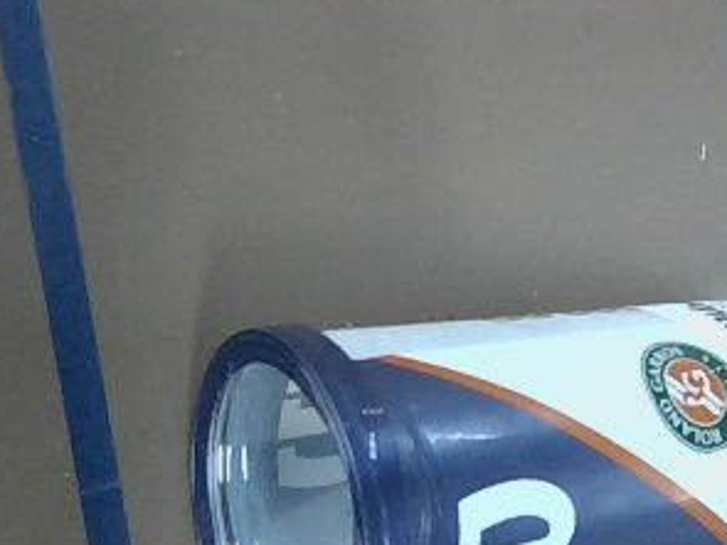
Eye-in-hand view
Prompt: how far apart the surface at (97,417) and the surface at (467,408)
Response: Taking depth into account, the surface at (97,417) and the surface at (467,408) are 8.7 centimetres apart.

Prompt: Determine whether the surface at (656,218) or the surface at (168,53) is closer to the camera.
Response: Of the surface at (656,218) and the surface at (168,53), the shallower in depth is the surface at (168,53).

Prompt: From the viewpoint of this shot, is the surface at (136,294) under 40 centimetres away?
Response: Yep.

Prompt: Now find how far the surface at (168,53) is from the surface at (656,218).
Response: The vector from the surface at (656,218) to the surface at (168,53) has a length of 16.3 centimetres.

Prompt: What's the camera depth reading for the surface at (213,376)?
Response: The camera is separated from the surface at (213,376) by 26.0 centimetres.

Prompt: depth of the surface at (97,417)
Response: The camera depth at the surface at (97,417) is 26.2 centimetres.

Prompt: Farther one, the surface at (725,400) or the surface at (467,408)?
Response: From the camera's viewpoint, the farther of the surface at (725,400) and the surface at (467,408) is the surface at (725,400).

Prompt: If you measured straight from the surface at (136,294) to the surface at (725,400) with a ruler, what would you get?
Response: The estimated distance from the surface at (725,400) to the surface at (136,294) is 13.9 centimetres.

